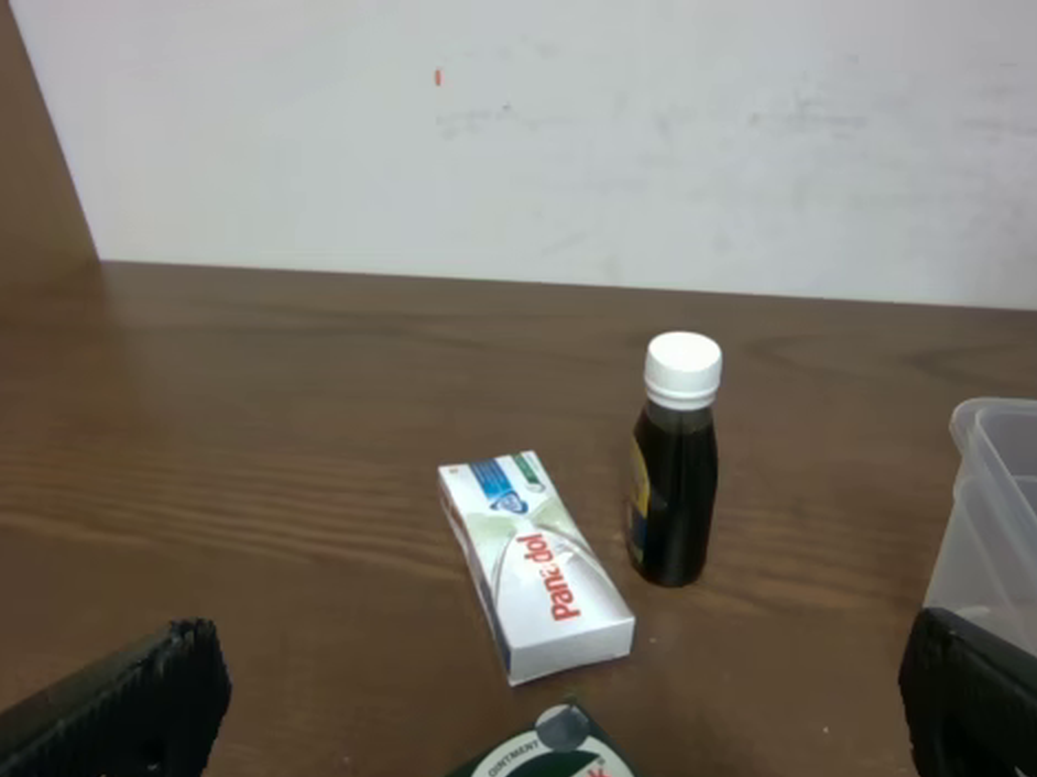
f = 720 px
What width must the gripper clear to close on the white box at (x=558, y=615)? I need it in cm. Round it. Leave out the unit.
5
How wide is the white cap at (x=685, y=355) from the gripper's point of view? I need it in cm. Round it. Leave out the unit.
3
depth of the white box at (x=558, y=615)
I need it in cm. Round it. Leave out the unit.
27
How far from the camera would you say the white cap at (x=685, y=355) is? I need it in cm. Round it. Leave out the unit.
28
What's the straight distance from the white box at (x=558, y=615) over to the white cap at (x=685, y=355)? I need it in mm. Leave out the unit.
111
